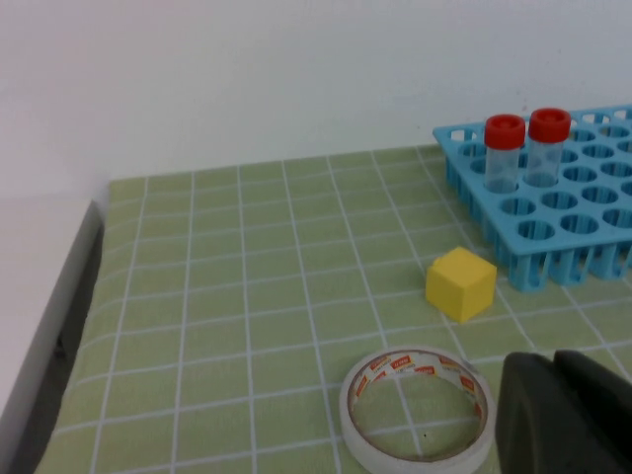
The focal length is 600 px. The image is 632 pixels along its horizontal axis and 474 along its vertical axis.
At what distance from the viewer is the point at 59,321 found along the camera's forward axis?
54.5cm

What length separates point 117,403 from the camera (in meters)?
0.408

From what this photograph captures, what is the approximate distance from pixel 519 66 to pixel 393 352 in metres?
0.389

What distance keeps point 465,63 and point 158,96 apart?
1.053 feet

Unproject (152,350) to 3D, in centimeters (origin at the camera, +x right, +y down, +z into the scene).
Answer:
(-12.1, 8.0, 44.8)

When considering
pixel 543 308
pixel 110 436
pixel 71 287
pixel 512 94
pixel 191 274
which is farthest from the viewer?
pixel 512 94

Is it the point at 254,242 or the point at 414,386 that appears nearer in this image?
the point at 414,386

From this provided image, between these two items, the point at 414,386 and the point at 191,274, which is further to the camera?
the point at 191,274

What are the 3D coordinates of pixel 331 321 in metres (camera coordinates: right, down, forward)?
(0.012, 0.061, 0.459)

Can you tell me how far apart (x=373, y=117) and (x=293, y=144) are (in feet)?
0.306

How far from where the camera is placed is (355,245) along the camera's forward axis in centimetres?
53.9

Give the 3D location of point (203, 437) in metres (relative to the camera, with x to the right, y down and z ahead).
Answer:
(-0.070, 0.123, 0.380)

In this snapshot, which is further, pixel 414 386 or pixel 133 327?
pixel 133 327

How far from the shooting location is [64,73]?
1.965ft

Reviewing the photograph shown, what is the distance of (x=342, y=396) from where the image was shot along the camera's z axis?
375 mm

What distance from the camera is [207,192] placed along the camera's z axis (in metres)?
0.636

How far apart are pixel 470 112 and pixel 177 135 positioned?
0.322 meters

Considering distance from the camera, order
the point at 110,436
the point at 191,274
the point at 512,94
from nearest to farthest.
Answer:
1. the point at 110,436
2. the point at 191,274
3. the point at 512,94

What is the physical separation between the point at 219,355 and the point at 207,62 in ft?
1.035

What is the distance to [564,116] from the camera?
467mm

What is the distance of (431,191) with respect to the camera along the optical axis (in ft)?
1.983

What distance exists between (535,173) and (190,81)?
34.8 centimetres

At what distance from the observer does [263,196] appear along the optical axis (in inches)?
24.46
